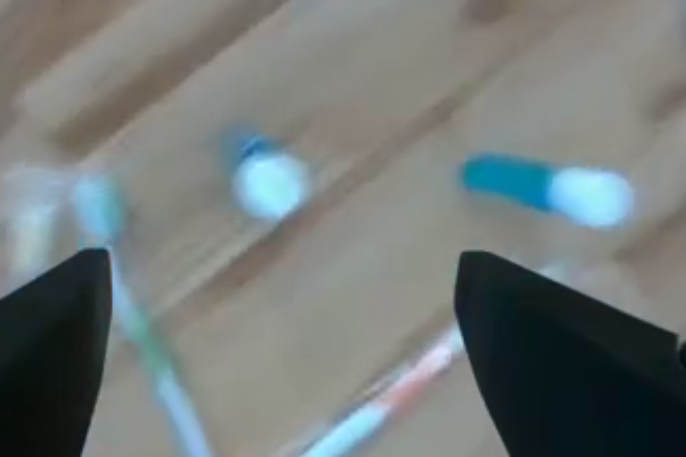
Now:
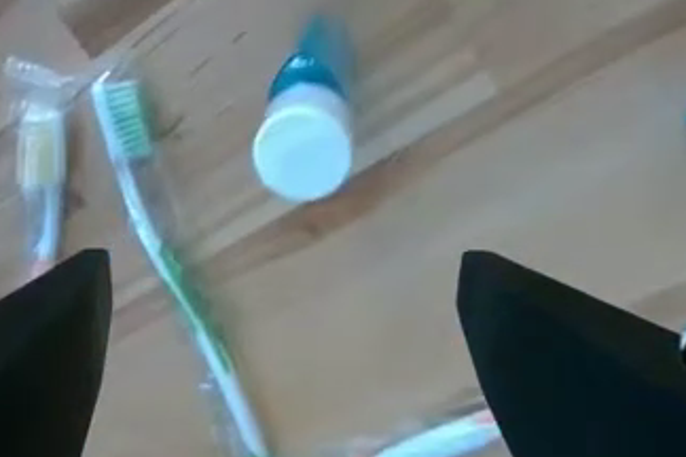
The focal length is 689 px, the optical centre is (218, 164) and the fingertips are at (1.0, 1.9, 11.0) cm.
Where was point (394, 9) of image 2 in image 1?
[281, 120]
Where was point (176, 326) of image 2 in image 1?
[142, 374]
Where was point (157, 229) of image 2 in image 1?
[129, 292]
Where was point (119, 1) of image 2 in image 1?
[93, 123]
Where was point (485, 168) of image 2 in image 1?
[348, 222]
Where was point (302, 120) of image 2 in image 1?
[271, 171]
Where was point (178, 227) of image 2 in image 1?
[143, 290]
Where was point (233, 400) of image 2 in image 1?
[191, 432]
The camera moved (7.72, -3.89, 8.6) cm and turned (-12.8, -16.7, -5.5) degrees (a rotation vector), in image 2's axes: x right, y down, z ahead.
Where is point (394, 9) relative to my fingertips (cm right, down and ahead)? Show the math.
Match in image 1: (281, 120)
Lens distortion: small
Without the rotation = (281, 120) rotated by (12.8, 16.7, 5.5) degrees = (516, -32)
Disparity in x = 516 - 394 = 122 px
Pixels from centre = 516 - 218 = 298 px
Depth = (focal length × move right - pixels from centre × move ahead) / disparity = (689 × 7.72 - 298 × 8.6) / 122 = (5319.08 - 2562.8) / 122 = 2756.28 / 122 = 22.6 cm
Right of the camera = (x - centre x) × depth / focal length = (394 - 218) × 22.6 / 689 = 5.8 cm
Down from the camera = (y - centre y) × depth / focal length = (9 - 164) × 22.6 / 689 = -5.1 cm
From the fingertips = (right, down, depth) - fingertips = (5.8, -5.1, 22.6) - (1.0, 1.9, 11.0) = (4.8, -7.0, 11.6) cm
Between the fingers? no
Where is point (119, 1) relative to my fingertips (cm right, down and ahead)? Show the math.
Match in image 1: (93, 123)
Lens distortion: small
Without the rotation = (93, 123) rotated by (12.8, 16.7, 5.5) degrees = (307, -38)
Disparity in x = 307 - 119 = 188 px
Pixels from centre = 307 - 218 = 89 px
Depth = (focal length × move right - pixels from centre × move ahead) / disparity = (689 × 7.72 - 89 × 8.6) / 188 = (5319.08 - 765.4) / 188 = 4553.68 / 188 = 24.2 cm
Right of the camera = (x - centre x) × depth / focal length = (119 - 218) × 24.2 / 689 = -3.5 cm
Down from the camera = (y - centre y) × depth / focal length = (1 - 164) × 24.2 / 689 = -5.7 cm
From the fingertips = (right, down, depth) - fingertips = (-3.5, -5.7, 24.2) - (1.0, 1.9, 11.0) = (-4.5, -7.6, 13.2) cm
Between the fingers? no
